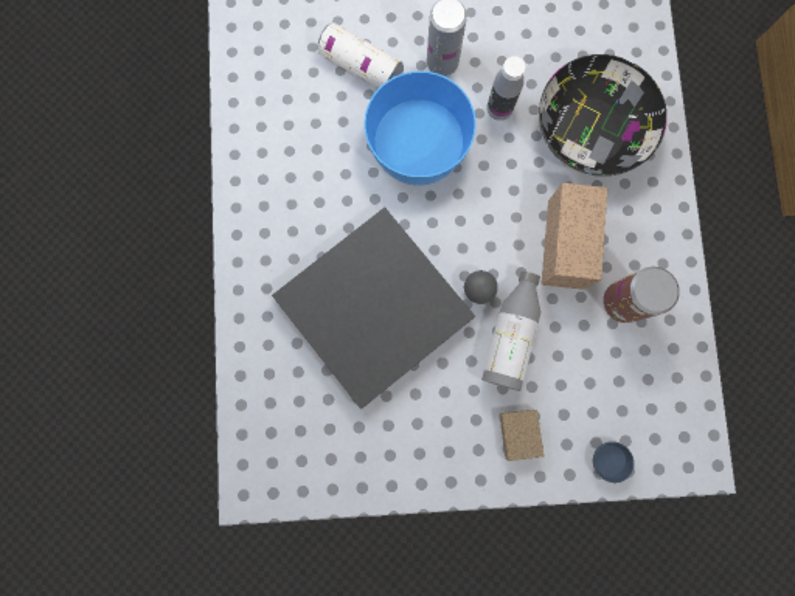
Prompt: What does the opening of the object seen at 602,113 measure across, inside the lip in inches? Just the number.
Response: 7.4

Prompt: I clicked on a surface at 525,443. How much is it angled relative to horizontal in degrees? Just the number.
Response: 0

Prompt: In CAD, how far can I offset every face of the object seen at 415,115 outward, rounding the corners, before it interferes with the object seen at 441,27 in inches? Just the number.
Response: 1.3

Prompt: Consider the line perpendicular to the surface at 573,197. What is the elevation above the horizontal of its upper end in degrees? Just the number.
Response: 90

